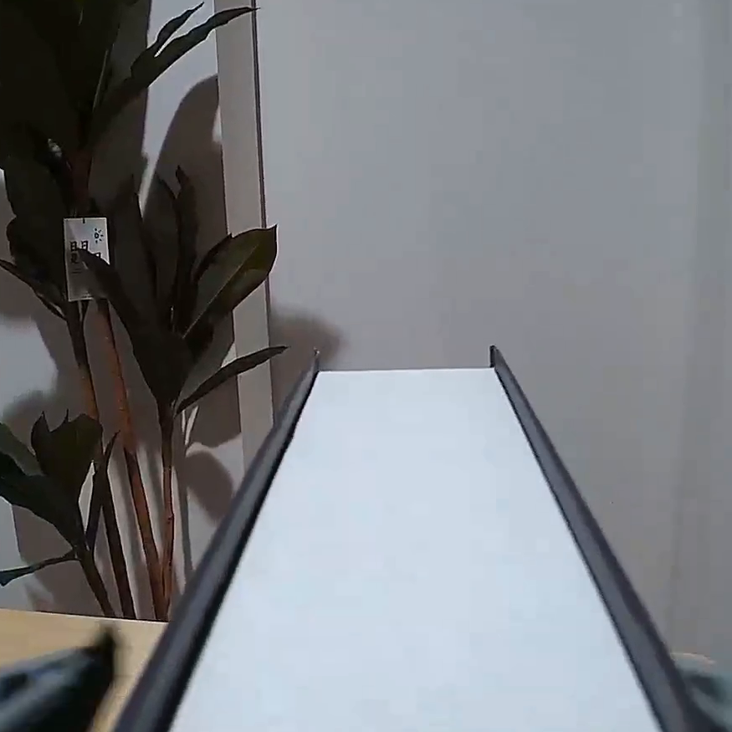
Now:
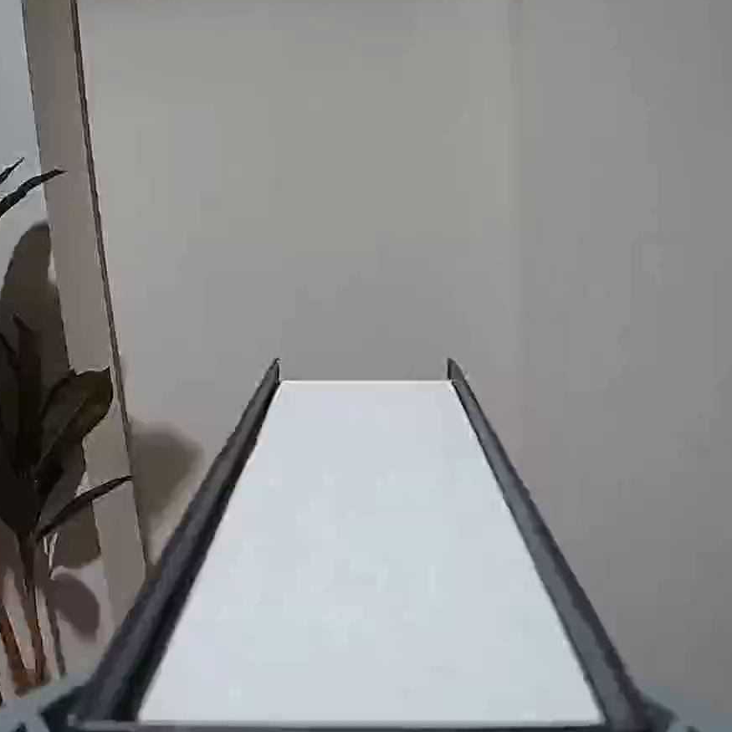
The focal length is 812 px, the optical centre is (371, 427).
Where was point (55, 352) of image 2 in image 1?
[213, 216]
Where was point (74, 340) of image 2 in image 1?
[233, 207]
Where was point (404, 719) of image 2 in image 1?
moved
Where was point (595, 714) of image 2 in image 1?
on the gripper
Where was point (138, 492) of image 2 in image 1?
[274, 379]
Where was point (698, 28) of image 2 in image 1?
out of view
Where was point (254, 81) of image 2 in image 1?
out of view
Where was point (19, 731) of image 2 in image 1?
on the gripper
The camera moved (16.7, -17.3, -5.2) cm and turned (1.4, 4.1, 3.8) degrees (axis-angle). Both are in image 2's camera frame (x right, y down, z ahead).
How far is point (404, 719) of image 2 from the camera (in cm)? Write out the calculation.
Match in image 1: it moved, so can't triangulate
Estimated depth: about 7.7 cm
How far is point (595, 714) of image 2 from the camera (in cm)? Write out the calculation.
Match in image 1: it moves with the camera, so can't triangulate
Estimated depth: about 7.8 cm
